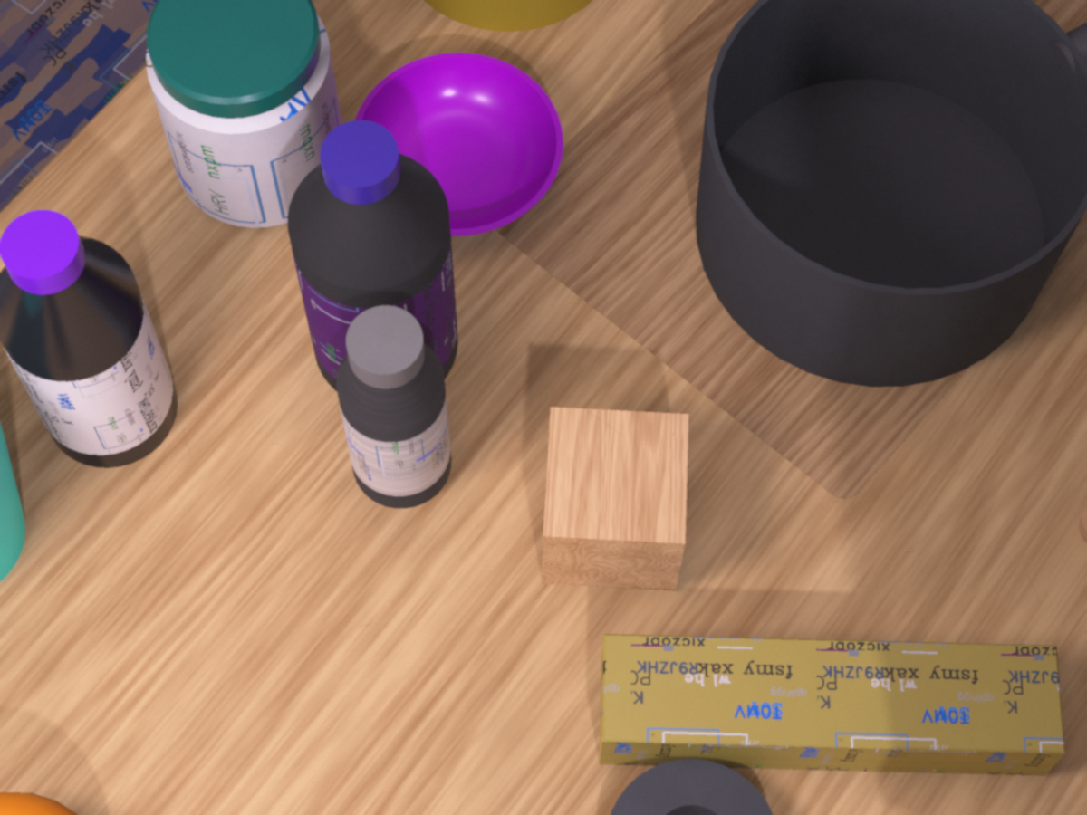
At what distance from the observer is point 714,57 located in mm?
1004

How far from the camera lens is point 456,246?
3.151 ft

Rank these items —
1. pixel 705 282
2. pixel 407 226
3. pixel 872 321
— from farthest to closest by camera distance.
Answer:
pixel 705 282 > pixel 872 321 > pixel 407 226

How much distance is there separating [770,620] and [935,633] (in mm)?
71

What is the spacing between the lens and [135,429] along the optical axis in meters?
0.889

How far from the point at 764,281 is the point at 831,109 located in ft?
0.463

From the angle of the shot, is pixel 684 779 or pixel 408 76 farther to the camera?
pixel 408 76

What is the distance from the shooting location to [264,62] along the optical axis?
87.4 cm

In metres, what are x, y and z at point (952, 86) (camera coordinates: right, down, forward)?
(0.194, -0.152, 0.980)

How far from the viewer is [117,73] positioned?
76.14 inches

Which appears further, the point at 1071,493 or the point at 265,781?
the point at 1071,493

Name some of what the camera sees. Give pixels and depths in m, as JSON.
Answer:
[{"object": "pot", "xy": [890, 179], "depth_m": 0.972}, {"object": "bottle", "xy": [371, 243], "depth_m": 0.810}]

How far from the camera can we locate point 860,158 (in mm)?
976

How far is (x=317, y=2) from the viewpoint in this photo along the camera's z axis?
40.01 inches

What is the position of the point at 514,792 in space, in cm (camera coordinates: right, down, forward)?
(-1.2, 15.9, 85.5)

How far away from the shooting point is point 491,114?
3.225 feet

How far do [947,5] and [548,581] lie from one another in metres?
0.317

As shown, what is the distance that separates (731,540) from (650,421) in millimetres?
76
